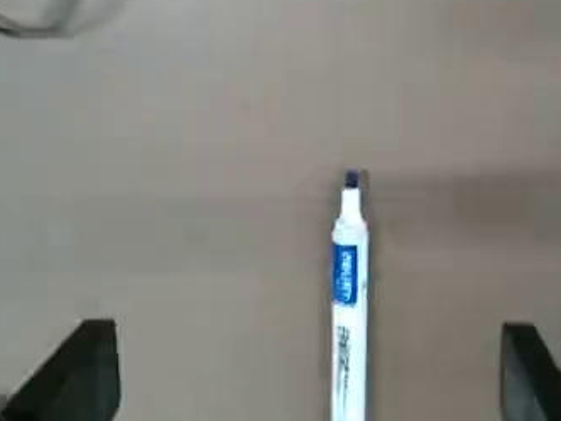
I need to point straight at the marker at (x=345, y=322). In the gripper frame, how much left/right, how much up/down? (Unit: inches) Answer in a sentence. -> Move the gripper 0.2 inches to the right and 2.3 inches down.
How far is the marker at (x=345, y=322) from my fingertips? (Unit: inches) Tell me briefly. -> Roughly 5.8 inches.
